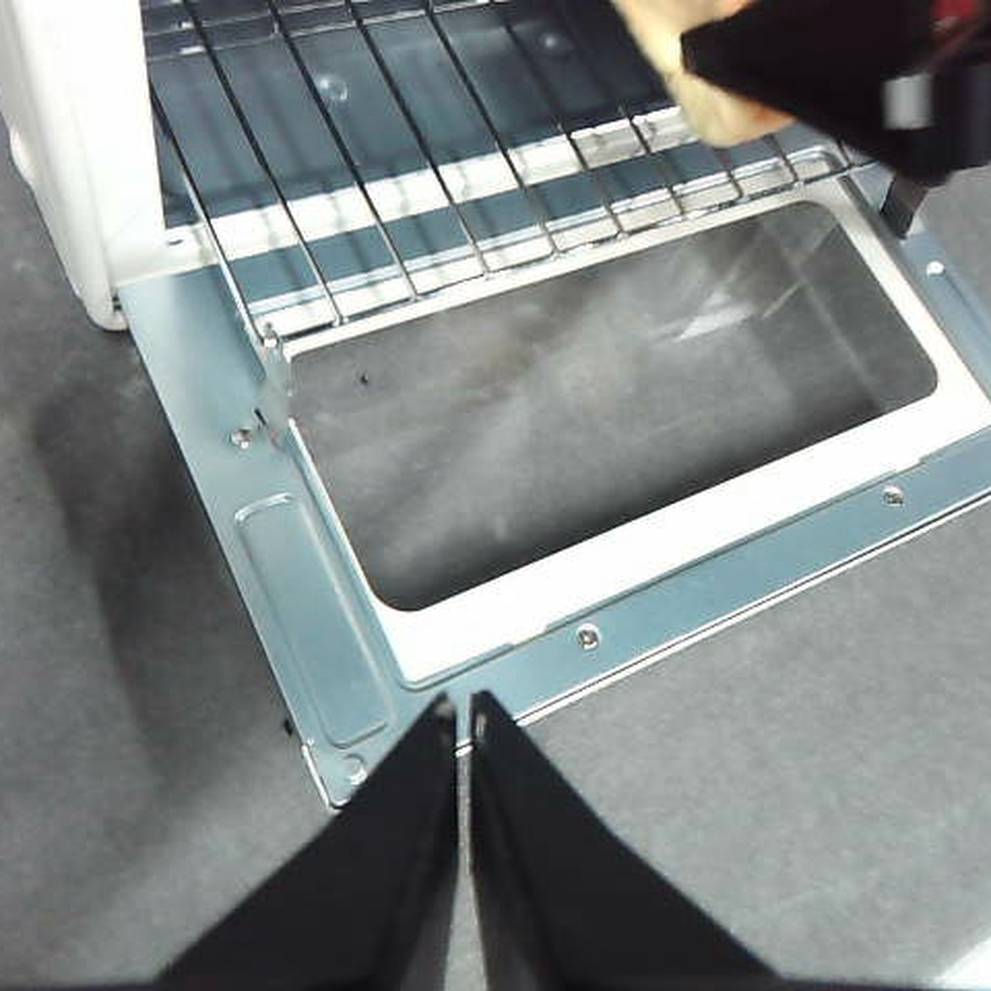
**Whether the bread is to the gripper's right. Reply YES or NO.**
YES.

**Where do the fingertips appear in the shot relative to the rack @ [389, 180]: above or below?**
Below.

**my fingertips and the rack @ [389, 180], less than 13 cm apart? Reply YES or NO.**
NO.

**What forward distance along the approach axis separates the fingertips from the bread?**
Approx. 16.7 cm.

